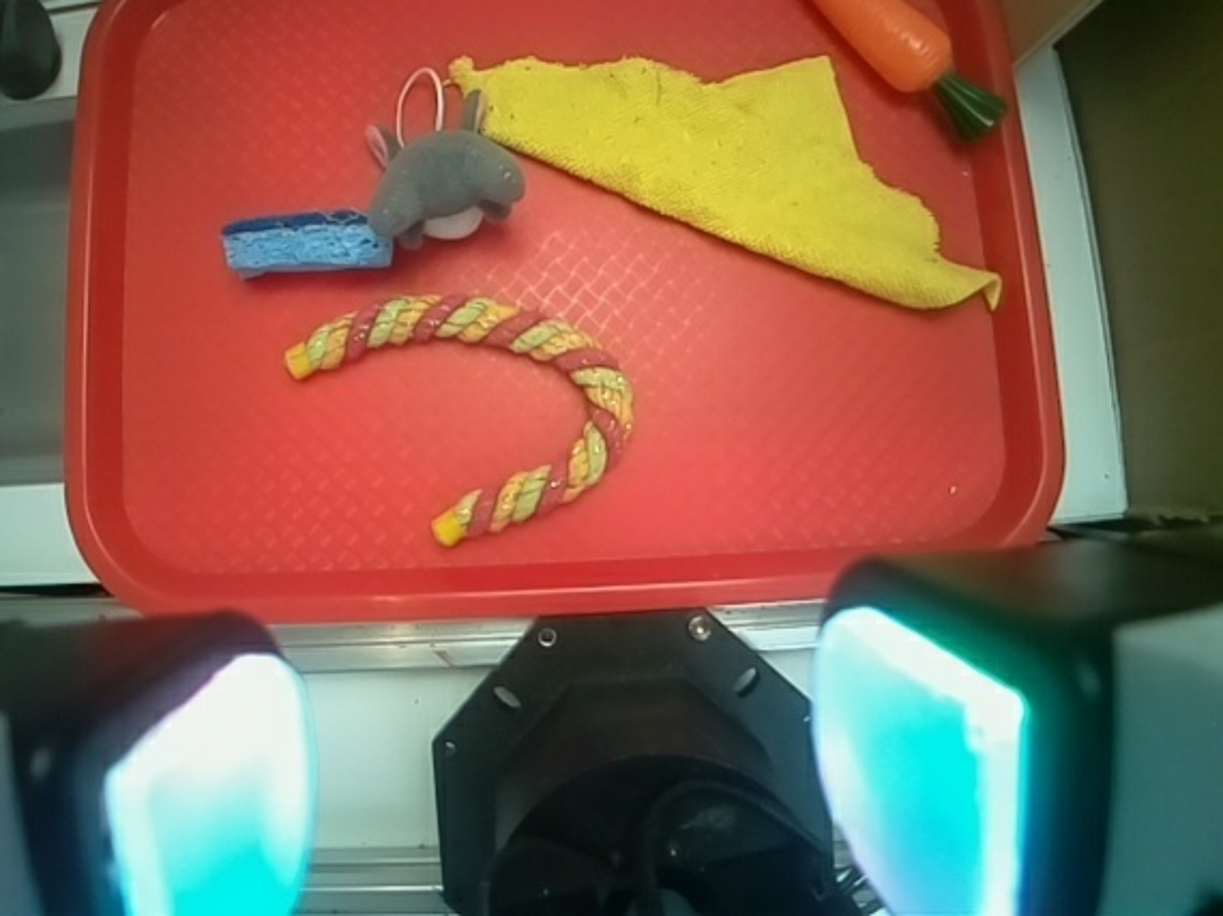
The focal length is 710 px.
In this picture, how far from the camera is the toy carrot at column 880, row 20 in cm? 29.0cm.
Roughly how far is the red tray at column 153, row 533 from the yellow cloth at column 741, row 164 in the actual scene in cm? 28.2cm.
The length of the blue sponge at column 305, row 243 is what in cm? 6.4cm.
Depth estimate for the yellow cloth at column 741, row 164, please. (Unit: cm) 28.6cm.
Say how far the toy carrot at column 880, row 20 is from the gray animal at column 445, row 183. (Unit: cm) 20.0cm.
Quick check: width of the blue sponge at column 305, row 243 in cm? 2.3cm.
